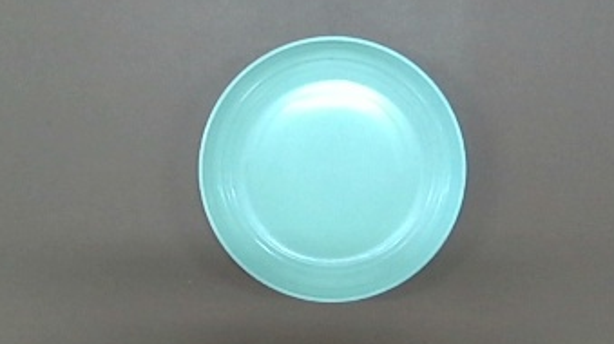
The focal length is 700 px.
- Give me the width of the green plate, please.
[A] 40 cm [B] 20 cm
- B
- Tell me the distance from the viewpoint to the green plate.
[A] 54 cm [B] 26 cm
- A
